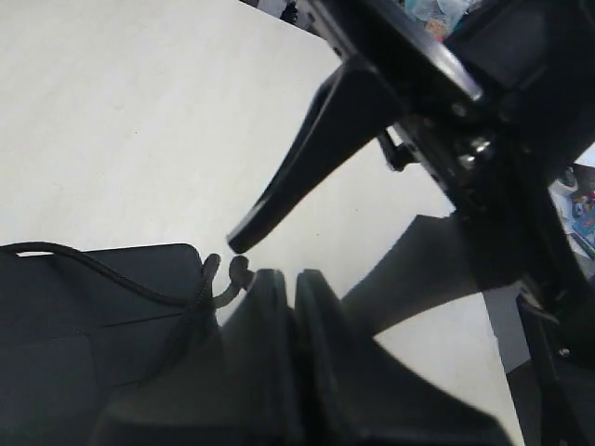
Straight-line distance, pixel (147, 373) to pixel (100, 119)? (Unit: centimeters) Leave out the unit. 31.7
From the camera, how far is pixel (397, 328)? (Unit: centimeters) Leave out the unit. 45.3
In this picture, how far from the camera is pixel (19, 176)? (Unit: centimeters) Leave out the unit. 40.7
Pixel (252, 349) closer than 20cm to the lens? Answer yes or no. Yes.
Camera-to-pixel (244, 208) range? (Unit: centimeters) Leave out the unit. 48.5
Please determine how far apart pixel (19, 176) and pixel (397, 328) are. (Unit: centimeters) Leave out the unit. 37.7
